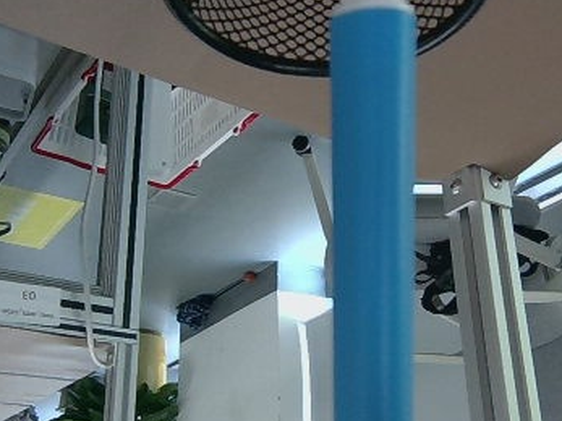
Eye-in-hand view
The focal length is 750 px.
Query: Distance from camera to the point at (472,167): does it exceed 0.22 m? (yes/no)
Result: yes
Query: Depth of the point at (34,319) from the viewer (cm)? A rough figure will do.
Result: approx. 94 cm
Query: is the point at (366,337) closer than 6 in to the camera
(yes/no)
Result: yes
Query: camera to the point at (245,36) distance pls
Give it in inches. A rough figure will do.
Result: approx. 9 in
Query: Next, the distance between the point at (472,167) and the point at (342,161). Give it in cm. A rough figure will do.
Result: approx. 40 cm
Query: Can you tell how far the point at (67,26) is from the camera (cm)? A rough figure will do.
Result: approx. 37 cm
